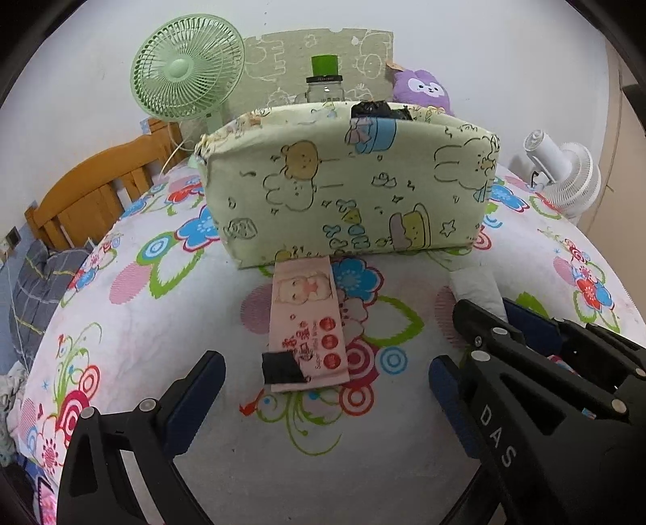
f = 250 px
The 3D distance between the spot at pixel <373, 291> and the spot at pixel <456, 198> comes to 8.7 centimeters.
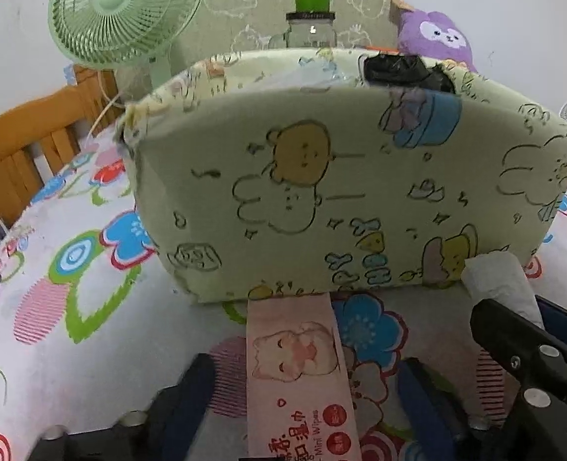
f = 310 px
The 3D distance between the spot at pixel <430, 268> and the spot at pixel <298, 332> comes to 6.8 centimeters.
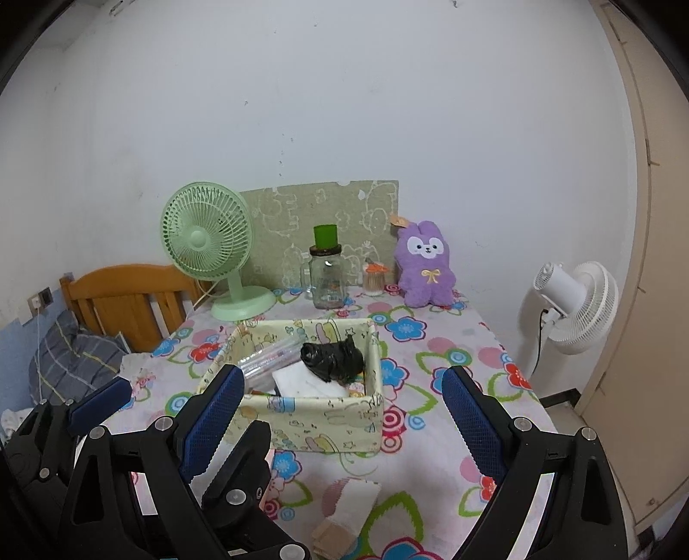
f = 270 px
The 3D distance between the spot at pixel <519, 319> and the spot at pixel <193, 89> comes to 126.6 centimeters.
